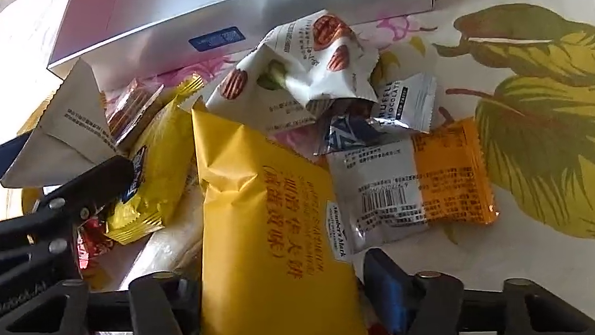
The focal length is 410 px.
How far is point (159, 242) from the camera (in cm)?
19.0
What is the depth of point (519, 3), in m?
0.200
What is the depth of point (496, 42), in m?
0.197
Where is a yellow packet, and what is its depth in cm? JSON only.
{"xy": [282, 305], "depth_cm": 10.5}
